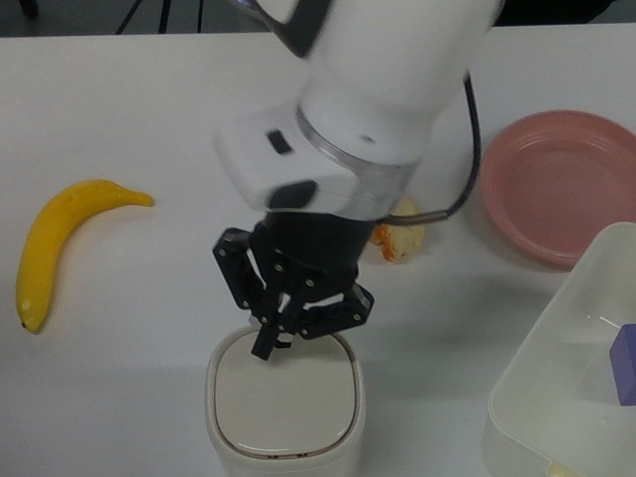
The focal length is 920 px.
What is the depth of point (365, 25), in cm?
50.7
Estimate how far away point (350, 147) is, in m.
0.559
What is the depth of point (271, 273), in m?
0.667
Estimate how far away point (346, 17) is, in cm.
51.5
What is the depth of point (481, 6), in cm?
50.5
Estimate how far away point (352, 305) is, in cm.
68.6
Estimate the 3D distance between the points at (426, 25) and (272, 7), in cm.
11.2
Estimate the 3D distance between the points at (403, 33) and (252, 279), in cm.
26.2
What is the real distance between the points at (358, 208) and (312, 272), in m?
0.090
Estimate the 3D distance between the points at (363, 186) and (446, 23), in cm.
11.5
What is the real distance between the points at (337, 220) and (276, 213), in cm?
4.5
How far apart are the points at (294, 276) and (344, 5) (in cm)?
21.3
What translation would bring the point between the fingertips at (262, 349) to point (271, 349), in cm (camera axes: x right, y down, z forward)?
0.9, 0.0, -1.3
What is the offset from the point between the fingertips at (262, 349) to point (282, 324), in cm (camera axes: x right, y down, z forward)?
2.0, -1.8, -4.1
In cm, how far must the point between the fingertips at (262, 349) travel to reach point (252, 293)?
5.9
